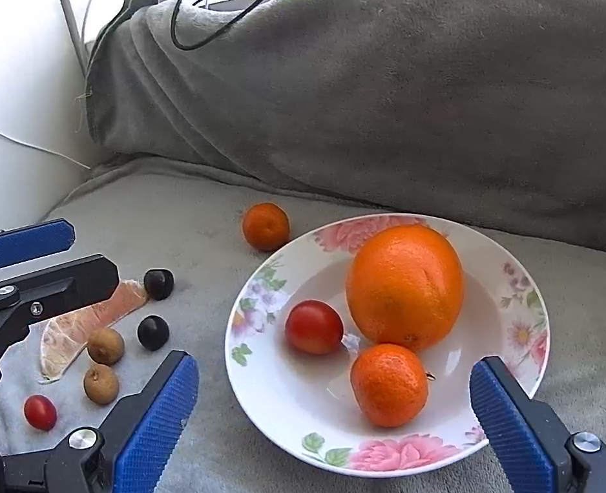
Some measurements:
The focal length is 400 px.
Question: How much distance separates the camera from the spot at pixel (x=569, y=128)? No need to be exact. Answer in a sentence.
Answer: In camera coordinates, the spot at pixel (x=569, y=128) has a depth of 211 millimeters.

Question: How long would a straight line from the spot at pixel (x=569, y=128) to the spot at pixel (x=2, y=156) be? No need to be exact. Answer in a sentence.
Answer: The 3D distance between the spot at pixel (x=569, y=128) and the spot at pixel (x=2, y=156) comes to 587 millimeters.

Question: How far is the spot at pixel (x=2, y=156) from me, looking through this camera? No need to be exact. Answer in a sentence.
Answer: In camera coordinates, the spot at pixel (x=2, y=156) has a depth of 390 millimeters.

